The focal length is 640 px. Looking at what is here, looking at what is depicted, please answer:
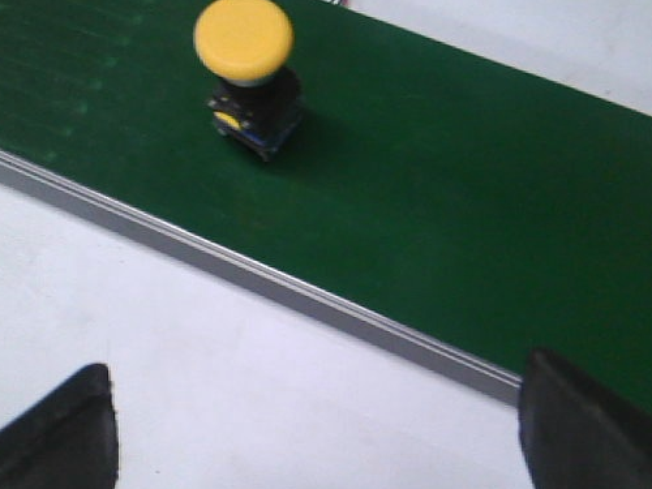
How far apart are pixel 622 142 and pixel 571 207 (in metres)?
0.04

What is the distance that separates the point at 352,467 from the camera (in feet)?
1.09

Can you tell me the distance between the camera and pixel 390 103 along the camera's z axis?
1.048 ft

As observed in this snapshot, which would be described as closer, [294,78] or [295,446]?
[294,78]

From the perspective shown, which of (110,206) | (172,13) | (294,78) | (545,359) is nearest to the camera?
(545,359)

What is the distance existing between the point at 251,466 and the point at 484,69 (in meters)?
0.23

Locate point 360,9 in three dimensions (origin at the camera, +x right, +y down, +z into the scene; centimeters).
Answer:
(2.3, -15.4, 41.9)

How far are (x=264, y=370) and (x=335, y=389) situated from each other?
0.04m

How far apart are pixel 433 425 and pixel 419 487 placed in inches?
1.21

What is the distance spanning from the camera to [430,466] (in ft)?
1.09

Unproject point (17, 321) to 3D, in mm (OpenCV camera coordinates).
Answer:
(-170, 42, 353)

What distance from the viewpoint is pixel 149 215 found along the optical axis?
0.30 meters

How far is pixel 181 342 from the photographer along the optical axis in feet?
1.15

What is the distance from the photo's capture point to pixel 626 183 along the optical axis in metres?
0.31

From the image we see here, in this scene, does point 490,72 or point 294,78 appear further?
point 490,72

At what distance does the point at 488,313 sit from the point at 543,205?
0.06 m

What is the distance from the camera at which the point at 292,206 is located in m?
0.30

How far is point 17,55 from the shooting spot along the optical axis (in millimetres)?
328

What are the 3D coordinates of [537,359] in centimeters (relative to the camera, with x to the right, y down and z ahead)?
(3.5, 1.9, 10.8)

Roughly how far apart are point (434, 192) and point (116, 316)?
0.19m

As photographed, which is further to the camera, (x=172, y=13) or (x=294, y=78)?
(x=172, y=13)

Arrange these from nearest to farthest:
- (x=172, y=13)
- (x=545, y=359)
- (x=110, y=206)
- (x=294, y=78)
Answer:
(x=545, y=359) < (x=294, y=78) < (x=110, y=206) < (x=172, y=13)

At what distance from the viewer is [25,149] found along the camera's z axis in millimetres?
310
